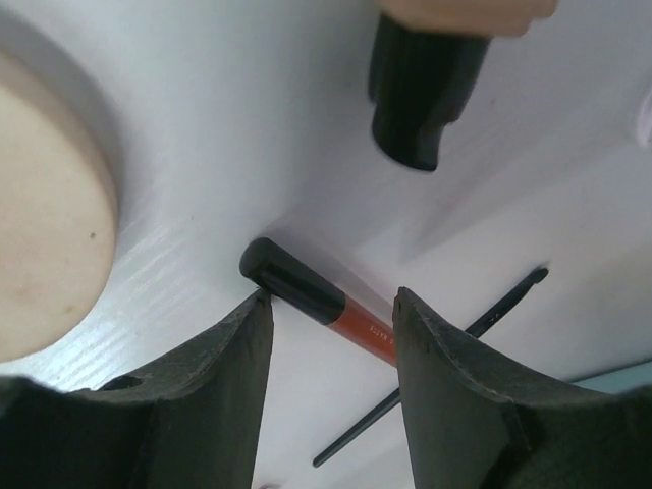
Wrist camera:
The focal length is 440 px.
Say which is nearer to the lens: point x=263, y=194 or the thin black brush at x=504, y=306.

The nearer one is point x=263, y=194.

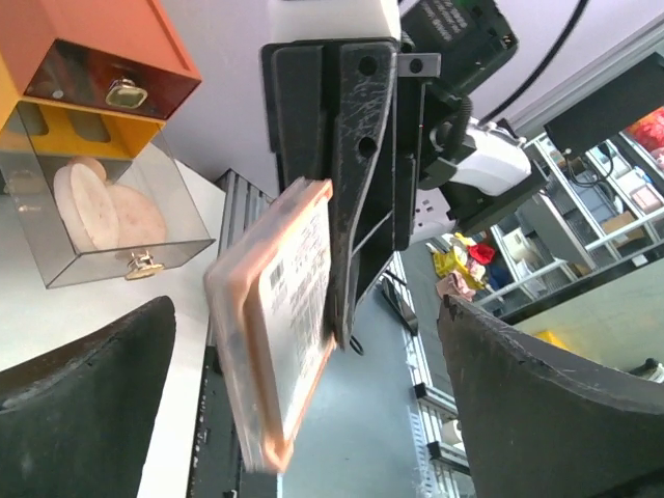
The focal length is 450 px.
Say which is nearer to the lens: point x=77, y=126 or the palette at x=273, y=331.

The nearer one is the palette at x=273, y=331.

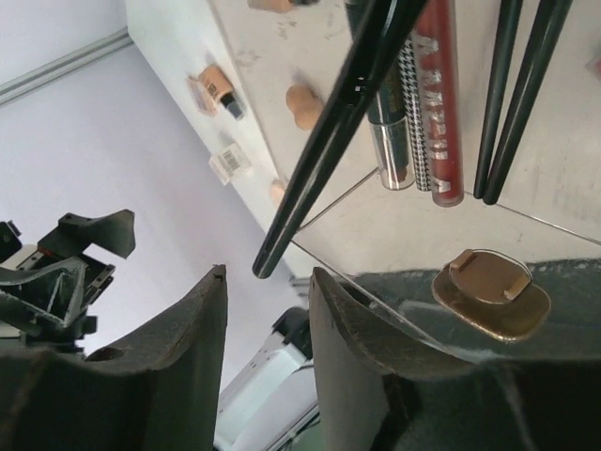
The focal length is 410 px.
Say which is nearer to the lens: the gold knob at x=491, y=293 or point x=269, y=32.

The nearer one is the gold knob at x=491, y=293.

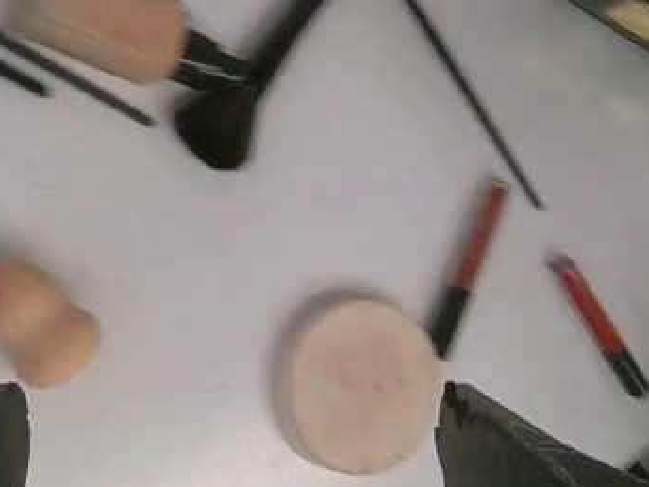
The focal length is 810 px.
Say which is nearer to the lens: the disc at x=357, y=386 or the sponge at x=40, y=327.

The nearer one is the sponge.

